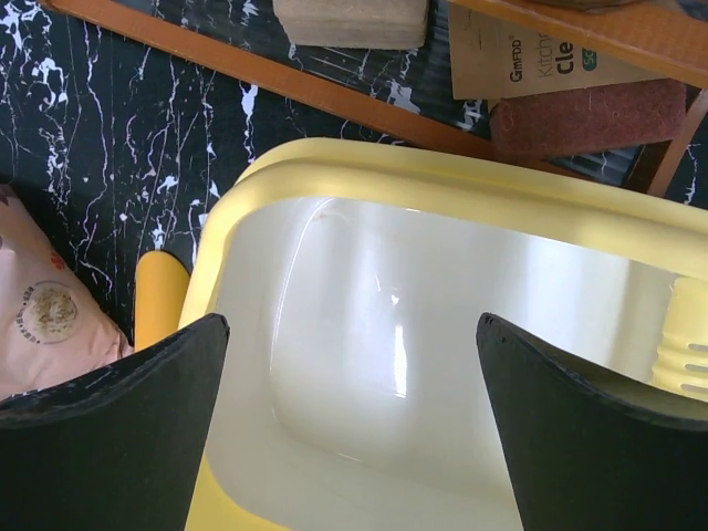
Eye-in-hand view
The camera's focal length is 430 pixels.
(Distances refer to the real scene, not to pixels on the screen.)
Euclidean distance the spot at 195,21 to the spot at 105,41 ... 8.5 cm
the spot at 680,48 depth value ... 16.7 cm
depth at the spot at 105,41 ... 36.9 cm
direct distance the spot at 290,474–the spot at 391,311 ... 15.6 cm
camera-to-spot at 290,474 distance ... 35.2 cm
